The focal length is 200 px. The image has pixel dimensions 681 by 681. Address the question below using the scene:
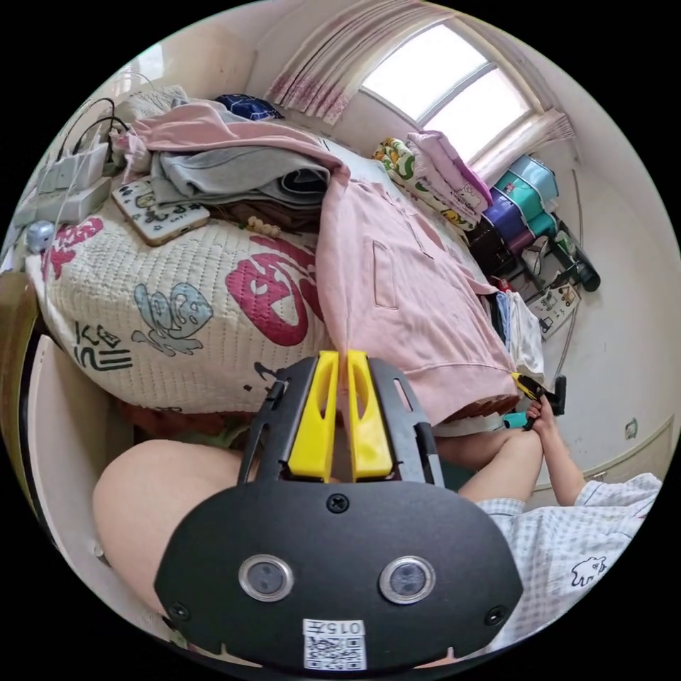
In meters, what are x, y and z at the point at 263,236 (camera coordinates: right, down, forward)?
(-0.126, -0.177, 0.277)

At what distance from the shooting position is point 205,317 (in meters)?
0.182

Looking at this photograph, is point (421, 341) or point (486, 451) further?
point (486, 451)

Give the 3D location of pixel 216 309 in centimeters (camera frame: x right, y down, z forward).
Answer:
(-13.6, -4.1, 18.9)

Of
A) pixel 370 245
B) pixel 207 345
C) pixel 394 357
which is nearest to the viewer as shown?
pixel 207 345

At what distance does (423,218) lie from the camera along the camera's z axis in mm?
734

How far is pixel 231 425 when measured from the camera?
1.525ft

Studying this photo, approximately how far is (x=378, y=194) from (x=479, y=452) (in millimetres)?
1060

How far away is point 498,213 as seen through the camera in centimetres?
150.8

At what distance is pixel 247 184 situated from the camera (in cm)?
23.2

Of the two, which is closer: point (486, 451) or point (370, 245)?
point (370, 245)

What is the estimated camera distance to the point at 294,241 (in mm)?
322

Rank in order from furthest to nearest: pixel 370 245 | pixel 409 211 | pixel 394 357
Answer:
1. pixel 409 211
2. pixel 370 245
3. pixel 394 357

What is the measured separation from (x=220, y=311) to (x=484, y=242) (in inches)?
103.45

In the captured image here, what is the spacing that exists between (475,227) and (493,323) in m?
1.498

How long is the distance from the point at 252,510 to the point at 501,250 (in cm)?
294.5

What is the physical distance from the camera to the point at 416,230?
659 mm

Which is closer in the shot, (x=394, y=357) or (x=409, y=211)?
(x=394, y=357)

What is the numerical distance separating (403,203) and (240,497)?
1013mm

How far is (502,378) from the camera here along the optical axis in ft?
1.727

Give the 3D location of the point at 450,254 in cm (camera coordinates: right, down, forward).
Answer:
(62.2, -53.2, 97.1)

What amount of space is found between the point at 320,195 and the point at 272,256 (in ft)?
0.614

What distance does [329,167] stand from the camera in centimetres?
28.8
